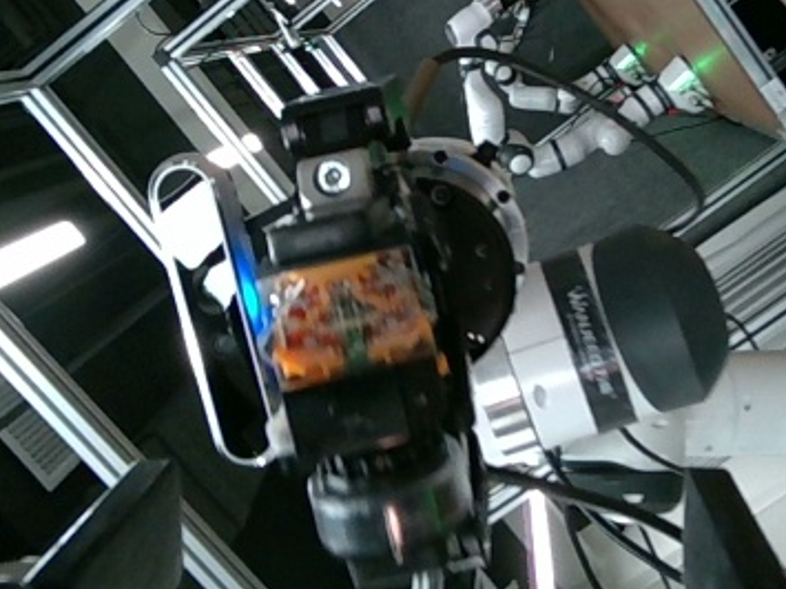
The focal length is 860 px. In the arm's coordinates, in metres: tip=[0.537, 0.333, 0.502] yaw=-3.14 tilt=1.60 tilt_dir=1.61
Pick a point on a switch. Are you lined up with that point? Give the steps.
Switch: pixel (348, 315)
Where the gripper would land if it went straight down: right of the image
Offset right in the image ≈ -0.023 m
Offset up in the image ≈ -0.082 m
Image right, in the arm's axes = (cos(yaw), sin(yaw)) = (cos(-3.14), sin(-3.14)) = (-1.000, -0.002)
Image up, in the arm's axes = (-sin(yaw), cos(yaw)) = (0.002, -1.000)
Move = offset right · image right + offset up · image up = -0.023 · (-1.000, -0.002) + (-0.082) · (0.002, -1.000) = (0.023, 0.082) m
Target = tip + move = (0.537, 0.333) + (0.023, 0.082) = (0.560, 0.415) m
Distance to move = √(0.023² + 0.082²) = 0.085 m
Lined up (within 0.02 m)? 0.085 ≥ 0.02, so no
